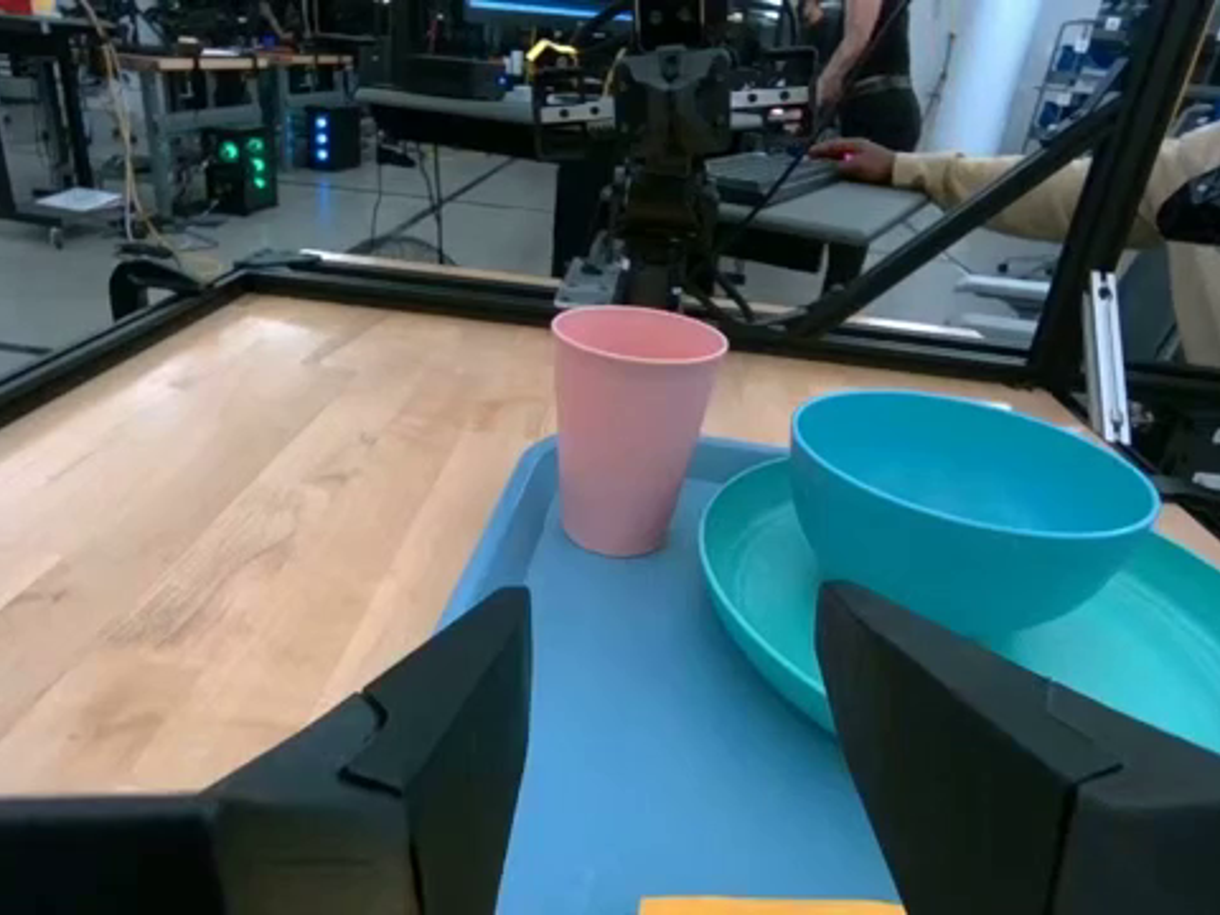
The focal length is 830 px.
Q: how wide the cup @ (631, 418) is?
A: About 7.0cm across.
